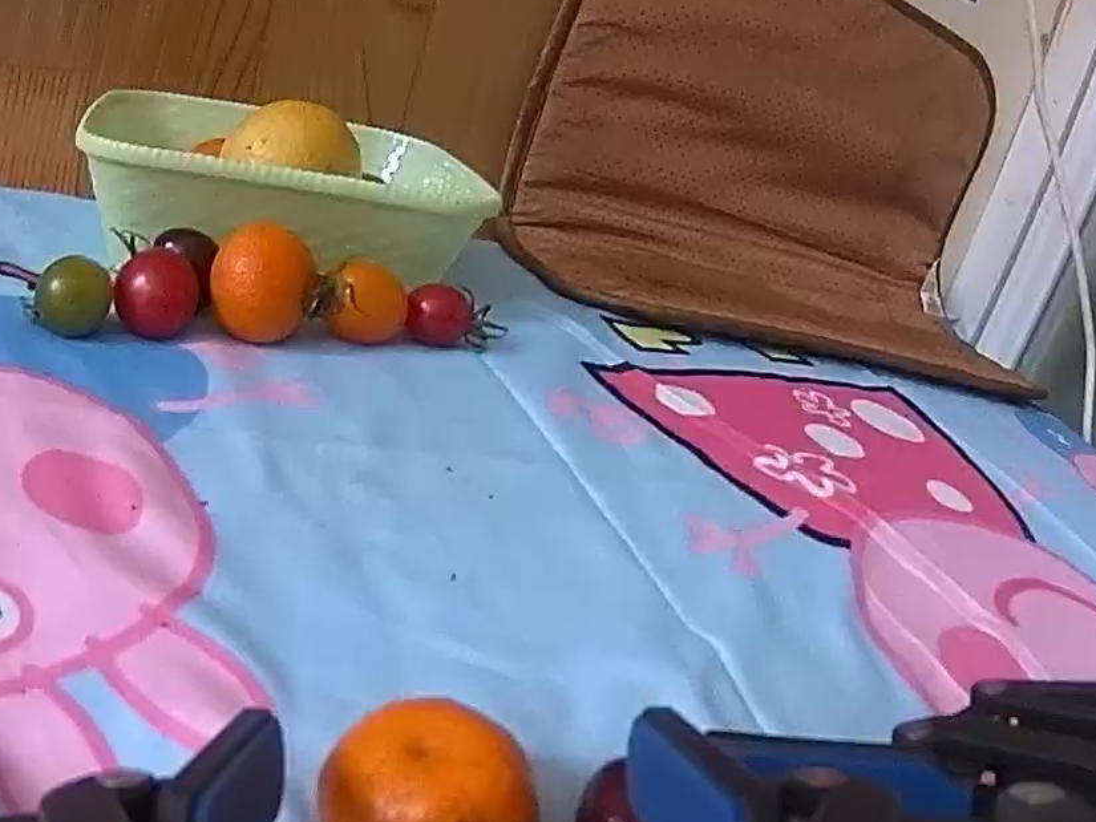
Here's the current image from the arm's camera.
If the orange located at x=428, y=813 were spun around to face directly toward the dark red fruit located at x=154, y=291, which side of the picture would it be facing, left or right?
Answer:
Left
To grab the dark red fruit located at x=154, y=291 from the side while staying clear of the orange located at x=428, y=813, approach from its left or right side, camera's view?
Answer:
Left
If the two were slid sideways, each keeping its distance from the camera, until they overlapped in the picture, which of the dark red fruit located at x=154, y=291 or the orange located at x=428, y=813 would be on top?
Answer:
The orange
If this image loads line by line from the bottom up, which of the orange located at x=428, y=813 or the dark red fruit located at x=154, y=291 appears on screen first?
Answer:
The orange
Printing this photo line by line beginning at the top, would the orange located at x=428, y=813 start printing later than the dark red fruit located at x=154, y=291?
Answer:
Yes
